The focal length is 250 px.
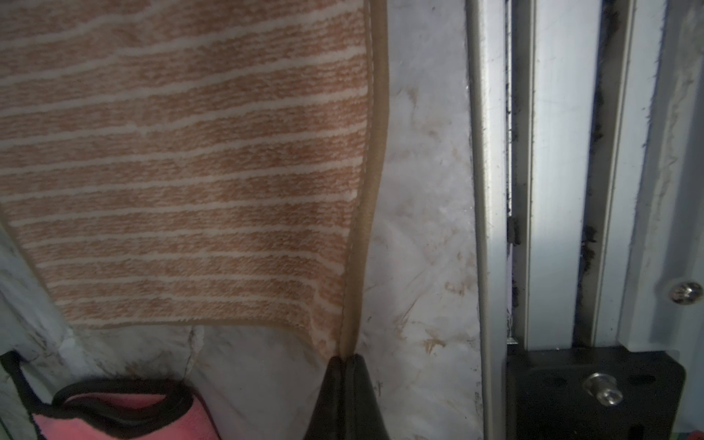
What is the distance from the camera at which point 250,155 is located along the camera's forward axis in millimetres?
112

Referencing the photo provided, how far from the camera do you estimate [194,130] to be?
0.112m

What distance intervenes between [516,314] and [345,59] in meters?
0.135

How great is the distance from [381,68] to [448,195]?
5.7 cm

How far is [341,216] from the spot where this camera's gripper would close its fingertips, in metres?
0.056

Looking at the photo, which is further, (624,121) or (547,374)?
(547,374)

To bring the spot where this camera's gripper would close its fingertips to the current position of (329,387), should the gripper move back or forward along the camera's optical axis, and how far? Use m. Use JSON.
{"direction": "back", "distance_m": 0.020}

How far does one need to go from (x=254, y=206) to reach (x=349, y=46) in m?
0.078

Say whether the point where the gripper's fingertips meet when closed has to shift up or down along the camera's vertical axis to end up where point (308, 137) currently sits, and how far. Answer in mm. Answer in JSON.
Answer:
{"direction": "up", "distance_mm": 86}

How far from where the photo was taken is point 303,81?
0.100 meters

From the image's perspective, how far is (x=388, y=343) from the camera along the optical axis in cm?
13.7

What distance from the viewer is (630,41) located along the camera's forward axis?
0.085m

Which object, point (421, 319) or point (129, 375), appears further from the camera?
point (129, 375)

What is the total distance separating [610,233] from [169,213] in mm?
206

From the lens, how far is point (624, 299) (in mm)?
112

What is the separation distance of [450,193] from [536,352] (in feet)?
0.301

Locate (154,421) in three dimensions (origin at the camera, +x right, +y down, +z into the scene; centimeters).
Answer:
(-12.4, 11.7, 15.6)

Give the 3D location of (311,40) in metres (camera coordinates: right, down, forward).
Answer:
(-0.014, -0.067, 0.095)

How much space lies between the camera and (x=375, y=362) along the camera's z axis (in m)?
0.143

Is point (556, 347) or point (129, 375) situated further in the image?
point (129, 375)

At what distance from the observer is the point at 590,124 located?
3.74 inches

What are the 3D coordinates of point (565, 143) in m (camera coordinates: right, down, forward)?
(0.086, -0.030, 0.097)

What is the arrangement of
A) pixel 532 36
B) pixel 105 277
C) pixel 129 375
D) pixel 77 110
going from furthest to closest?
pixel 129 375 > pixel 105 277 > pixel 77 110 > pixel 532 36

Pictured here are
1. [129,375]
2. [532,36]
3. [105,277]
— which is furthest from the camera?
[129,375]

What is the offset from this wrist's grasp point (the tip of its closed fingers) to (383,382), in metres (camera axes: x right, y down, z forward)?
(0.020, 0.038, 0.052)

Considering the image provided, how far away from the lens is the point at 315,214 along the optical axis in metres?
0.117

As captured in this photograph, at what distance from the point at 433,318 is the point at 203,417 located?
17.2cm
